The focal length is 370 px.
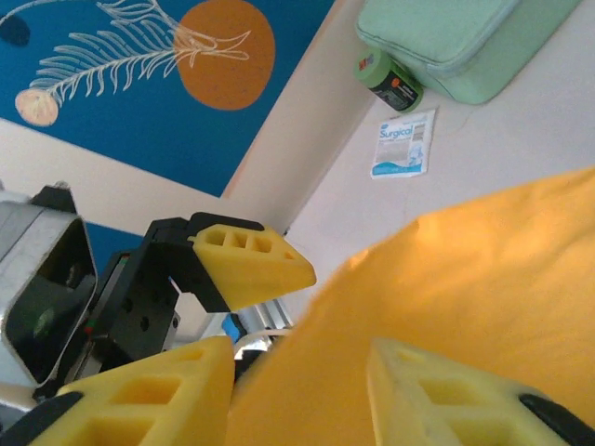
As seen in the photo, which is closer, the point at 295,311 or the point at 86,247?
the point at 86,247

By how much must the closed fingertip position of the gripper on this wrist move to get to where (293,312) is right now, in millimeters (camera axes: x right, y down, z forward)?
(-5, 123, 545)

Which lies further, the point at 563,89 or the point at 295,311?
the point at 295,311

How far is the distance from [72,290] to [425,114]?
517 millimetres

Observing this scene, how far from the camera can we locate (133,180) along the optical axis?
60.2cm

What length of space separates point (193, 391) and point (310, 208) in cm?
61.8

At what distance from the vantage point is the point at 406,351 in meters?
0.082

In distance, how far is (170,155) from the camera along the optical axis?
0.603 meters

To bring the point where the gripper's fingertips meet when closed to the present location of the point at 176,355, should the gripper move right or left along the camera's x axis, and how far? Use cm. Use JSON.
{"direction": "left", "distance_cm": 2.7}

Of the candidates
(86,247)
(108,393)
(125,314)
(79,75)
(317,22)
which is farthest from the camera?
(317,22)

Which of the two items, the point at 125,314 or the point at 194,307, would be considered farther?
the point at 194,307

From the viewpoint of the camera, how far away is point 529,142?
415mm

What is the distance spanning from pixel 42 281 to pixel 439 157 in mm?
492

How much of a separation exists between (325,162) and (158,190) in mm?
319

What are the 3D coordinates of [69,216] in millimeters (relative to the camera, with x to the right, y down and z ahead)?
(-72, -2, 114)

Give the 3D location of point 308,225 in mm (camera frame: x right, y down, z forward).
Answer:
(23, 4, 672)

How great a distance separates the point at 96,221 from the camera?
24.26 inches

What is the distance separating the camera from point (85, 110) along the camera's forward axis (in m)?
0.520

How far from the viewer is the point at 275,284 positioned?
0.194 m

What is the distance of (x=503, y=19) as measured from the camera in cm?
39.0

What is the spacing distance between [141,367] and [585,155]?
452 millimetres

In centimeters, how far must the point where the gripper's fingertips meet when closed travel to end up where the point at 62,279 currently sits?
8.2

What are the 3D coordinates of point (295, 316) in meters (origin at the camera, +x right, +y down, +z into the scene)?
(-0.001, 0.162, 0.632)

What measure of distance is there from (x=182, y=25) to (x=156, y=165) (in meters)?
0.218

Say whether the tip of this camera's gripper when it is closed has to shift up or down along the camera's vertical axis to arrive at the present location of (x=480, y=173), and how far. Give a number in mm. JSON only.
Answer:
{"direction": "up", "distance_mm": 95}

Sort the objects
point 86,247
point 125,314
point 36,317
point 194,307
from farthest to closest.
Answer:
point 194,307, point 125,314, point 86,247, point 36,317

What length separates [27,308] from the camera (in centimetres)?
9.8
